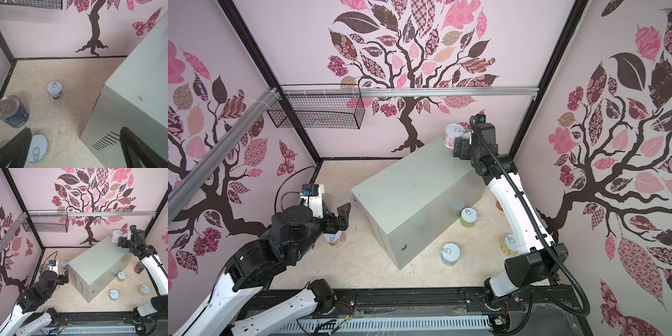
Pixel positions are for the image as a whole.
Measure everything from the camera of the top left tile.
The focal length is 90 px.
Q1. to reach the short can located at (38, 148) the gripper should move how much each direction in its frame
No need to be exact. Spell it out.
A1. twelve centimetres left, twenty-four centimetres down, twelve centimetres forward

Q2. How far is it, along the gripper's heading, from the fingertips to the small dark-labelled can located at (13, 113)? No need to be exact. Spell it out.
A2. nineteen centimetres

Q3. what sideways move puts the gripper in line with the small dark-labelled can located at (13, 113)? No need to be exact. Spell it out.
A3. twenty-one centimetres left

